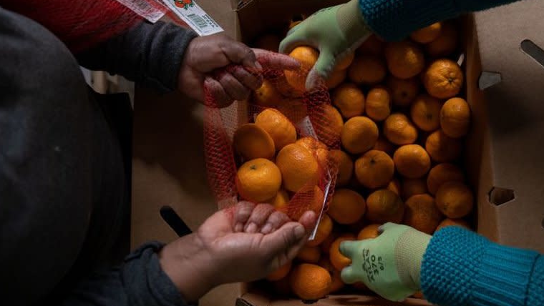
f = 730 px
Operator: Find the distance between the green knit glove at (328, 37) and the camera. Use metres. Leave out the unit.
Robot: 1.032
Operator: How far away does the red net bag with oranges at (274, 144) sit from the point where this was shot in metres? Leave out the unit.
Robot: 1.009
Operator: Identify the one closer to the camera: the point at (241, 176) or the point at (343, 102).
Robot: point at (241, 176)
